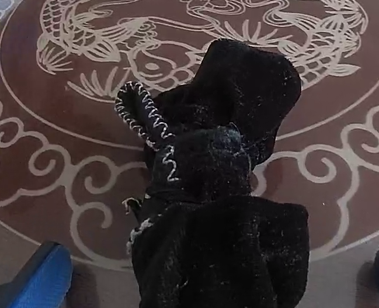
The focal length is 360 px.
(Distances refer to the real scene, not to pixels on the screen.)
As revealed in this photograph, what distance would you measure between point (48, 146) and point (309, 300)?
4.91 inches

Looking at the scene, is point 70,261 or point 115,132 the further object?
point 115,132

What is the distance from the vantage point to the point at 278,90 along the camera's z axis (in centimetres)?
11.2

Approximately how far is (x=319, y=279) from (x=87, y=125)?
0.116 meters

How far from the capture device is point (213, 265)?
0.078 m

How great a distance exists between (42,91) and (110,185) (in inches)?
2.89

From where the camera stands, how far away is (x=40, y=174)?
5.78 inches

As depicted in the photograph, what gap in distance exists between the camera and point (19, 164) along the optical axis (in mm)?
151

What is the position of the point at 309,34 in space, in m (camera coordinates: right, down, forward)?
(0.065, -0.066, 0.182)

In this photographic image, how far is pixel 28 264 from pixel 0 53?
0.160 m

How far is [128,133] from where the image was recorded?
154 millimetres

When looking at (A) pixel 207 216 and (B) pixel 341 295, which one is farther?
(B) pixel 341 295

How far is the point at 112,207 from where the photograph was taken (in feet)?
0.443

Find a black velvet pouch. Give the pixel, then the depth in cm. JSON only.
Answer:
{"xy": [220, 208], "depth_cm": 8.3}

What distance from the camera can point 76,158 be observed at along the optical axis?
149 mm

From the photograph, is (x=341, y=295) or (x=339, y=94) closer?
(x=341, y=295)

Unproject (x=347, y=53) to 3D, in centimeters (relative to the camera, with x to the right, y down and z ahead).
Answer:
(8.3, -5.2, 17.1)

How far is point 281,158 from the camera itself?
139mm
